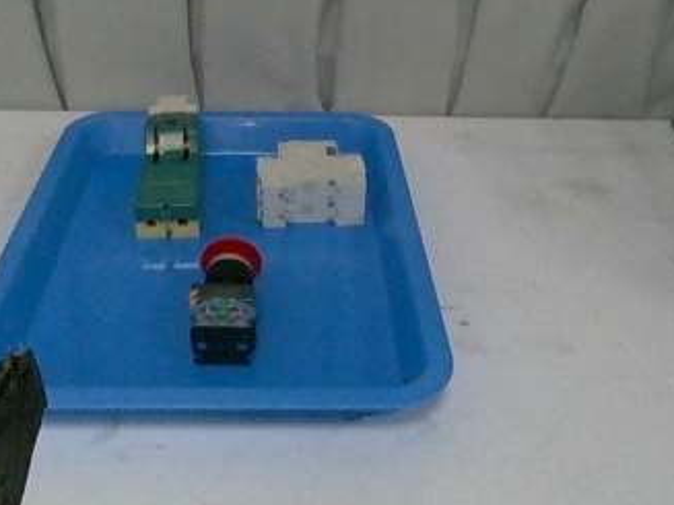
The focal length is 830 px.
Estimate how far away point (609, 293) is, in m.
0.53
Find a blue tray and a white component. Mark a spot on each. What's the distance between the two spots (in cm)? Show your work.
Blue tray: at (79, 291), depth ≈ 53.0 cm
White component: at (314, 182), depth ≈ 58.1 cm
Difference across the image ≈ 16.8 cm
Depth difference = 58.1 - 53.0 = 5.1 cm
Distance = sqrt(difference across the image^2 + depth difference^2) = sqrt(16.8^2 + 5.1^2) = 17.6 cm
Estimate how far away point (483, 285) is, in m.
0.54
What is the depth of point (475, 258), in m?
0.56
